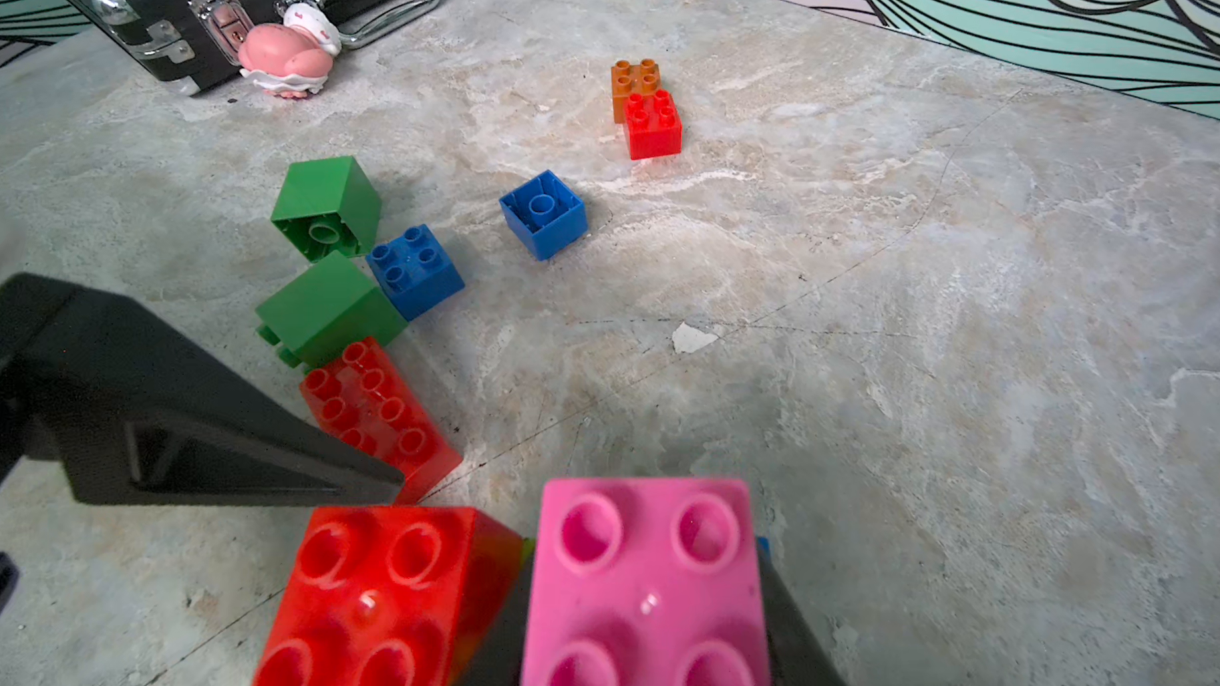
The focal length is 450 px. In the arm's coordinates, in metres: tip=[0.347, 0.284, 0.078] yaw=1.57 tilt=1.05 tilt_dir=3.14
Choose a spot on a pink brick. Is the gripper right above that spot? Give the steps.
Pink brick: at (642, 557)
Going straight down, the gripper lands at: (639, 551)
Error right in the picture ≈ 0.000 m
Error up in the picture ≈ -0.004 m
Picture right, in the arm's axes = (cos(yaw), sin(yaw)) = (cos(1.57), sin(1.57)) = (0.001, 1.000)
Picture up, in the arm's axes = (-sin(yaw), cos(yaw)) = (-1.000, 0.001)
Move = error right · picture right + error up · picture up = 0.000 · (0.001, 1.000) + (-0.004) · (-1.000, 0.001) = (0.004, 0.000) m
Target = tip + move = (0.347, 0.284) + (0.004, 0.000) = (0.351, 0.284) m
Distance to move = √(0.004² + 0.000²) = 0.004 m
Lined up (within 0.02 m)? 0.004 < 0.02, so yes
